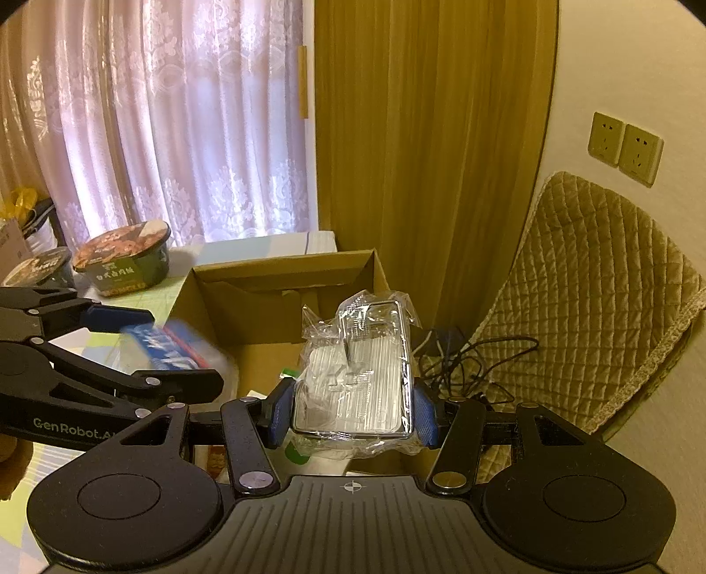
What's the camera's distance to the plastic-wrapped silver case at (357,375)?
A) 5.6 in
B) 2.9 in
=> A)
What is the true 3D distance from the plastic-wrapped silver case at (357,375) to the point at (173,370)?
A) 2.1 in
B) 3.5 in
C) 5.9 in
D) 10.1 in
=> B)
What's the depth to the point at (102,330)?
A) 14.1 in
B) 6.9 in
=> B)
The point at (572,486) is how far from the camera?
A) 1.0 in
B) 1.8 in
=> B)
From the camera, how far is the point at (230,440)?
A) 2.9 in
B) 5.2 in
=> A)
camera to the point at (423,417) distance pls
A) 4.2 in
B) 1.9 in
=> A)
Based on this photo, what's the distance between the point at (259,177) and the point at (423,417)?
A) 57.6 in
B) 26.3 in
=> A)
